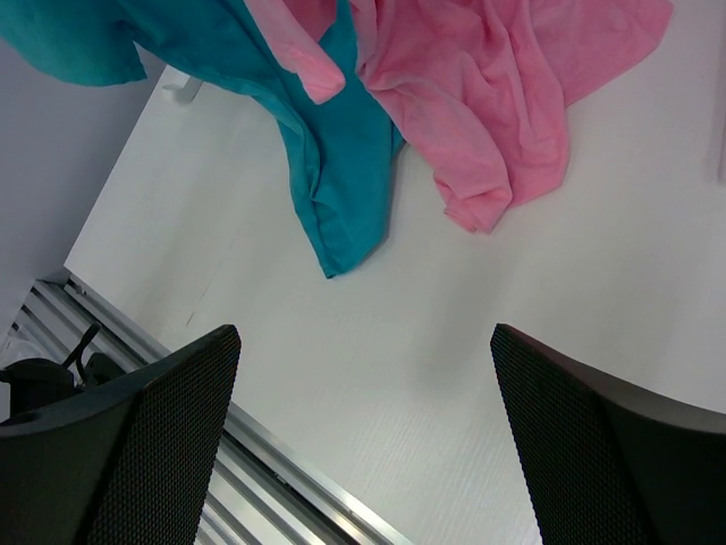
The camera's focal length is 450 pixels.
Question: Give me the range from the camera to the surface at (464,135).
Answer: 34.8 cm

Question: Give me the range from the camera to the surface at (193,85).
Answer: 58.2 cm

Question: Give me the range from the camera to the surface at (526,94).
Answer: 34.7 cm

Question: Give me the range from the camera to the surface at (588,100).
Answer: 35.5 cm

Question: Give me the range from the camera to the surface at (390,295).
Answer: 38.9 cm

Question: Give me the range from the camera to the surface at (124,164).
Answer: 62.6 cm

